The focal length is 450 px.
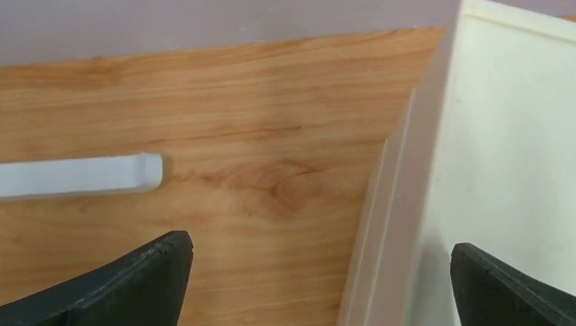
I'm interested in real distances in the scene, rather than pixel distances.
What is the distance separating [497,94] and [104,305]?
154 millimetres

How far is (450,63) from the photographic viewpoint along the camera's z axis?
7.00 inches

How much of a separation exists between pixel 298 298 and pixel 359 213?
0.298 feet

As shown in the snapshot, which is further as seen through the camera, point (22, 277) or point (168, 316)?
point (22, 277)

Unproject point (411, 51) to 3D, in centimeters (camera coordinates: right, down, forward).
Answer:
(12.4, -11.0, 45.0)

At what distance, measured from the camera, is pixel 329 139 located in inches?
16.61

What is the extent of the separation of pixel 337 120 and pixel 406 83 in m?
0.079

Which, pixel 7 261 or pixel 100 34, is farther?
pixel 100 34

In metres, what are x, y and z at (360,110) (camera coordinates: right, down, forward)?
(0.070, -0.049, 0.431)

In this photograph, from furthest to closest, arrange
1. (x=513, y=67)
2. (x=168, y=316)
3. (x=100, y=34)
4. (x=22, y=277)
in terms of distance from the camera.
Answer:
1. (x=100, y=34)
2. (x=22, y=277)
3. (x=513, y=67)
4. (x=168, y=316)

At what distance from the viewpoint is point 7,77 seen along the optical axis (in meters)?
0.448

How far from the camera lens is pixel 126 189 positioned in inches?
15.46

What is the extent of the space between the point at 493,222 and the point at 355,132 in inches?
10.76

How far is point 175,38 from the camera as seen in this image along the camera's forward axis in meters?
0.437

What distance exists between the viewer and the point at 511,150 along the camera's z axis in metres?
0.164

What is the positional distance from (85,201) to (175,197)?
0.257 ft

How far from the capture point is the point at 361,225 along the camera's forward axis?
0.381 meters

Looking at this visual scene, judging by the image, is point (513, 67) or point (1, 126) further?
point (1, 126)

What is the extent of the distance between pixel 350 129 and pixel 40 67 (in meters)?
0.300

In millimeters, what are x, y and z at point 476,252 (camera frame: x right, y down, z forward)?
(54, 26, 125)

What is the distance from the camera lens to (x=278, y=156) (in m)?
0.418

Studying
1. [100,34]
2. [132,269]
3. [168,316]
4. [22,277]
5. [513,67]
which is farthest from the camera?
[100,34]

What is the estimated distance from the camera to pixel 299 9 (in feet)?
1.368
